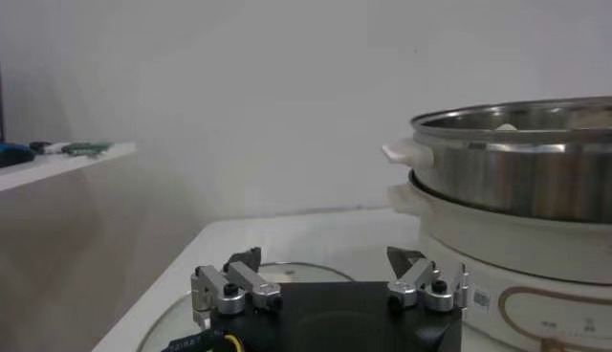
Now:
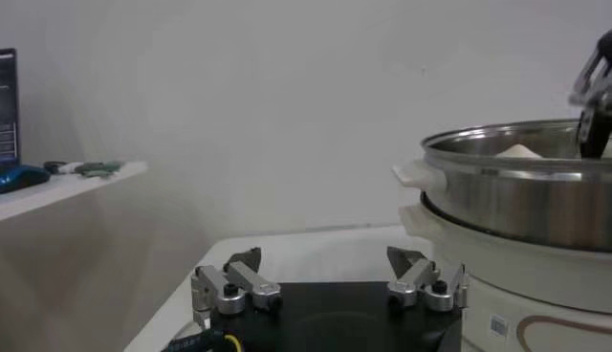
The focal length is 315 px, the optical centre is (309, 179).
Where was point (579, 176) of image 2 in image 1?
[563, 147]
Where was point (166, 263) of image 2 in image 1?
[157, 246]
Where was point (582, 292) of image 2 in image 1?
[562, 262]
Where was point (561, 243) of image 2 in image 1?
[544, 215]
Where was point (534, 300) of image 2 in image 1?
[516, 272]
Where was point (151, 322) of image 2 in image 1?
[141, 301]
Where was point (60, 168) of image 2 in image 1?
[46, 148]
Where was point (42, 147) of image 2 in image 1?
[27, 128]
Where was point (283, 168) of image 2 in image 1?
[274, 151]
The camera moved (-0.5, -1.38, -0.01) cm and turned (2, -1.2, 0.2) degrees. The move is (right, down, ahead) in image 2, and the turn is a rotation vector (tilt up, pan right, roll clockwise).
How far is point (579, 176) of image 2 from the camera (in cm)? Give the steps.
Match in image 1: (563, 147)
Lens distortion: small
Corrected for the turn = (563, 147) rotated by (-2, 1.2, -0.2) degrees = (573, 157)
Disparity in y = 157 - 176 = -19 px
Pixels from centre = 157 - 179 = -22 px
Depth = (focal length · move down - pixels from centre · move ahead) / disparity = (315 · (-1.38) - (-22) · (-0.01)) / (-19) = (-434.7 - 0.22) / (-19) = -434.92 / (-19) = 22.9 cm
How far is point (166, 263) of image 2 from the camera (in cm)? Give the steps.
Match in image 1: (157, 246)
Lens distortion: small
Corrected for the turn = (157, 246) rotated by (-2, 1.2, -0.2) degrees = (164, 257)
Disparity in y = 257 - 263 = -6 px, too small to triangulate
Depth by eye ≈ 78.8 cm
